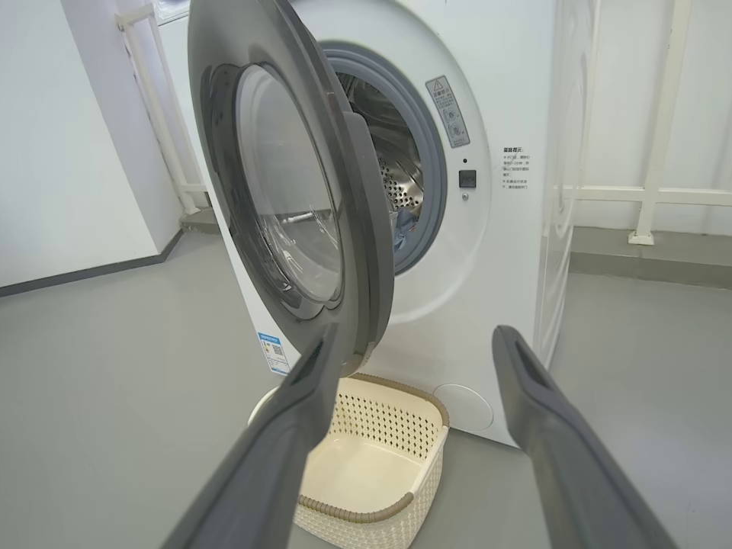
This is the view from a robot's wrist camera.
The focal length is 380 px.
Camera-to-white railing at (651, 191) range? 949 millimeters.
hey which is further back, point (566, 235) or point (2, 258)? Point (2, 258).
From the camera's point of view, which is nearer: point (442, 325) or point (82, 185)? Point (442, 325).
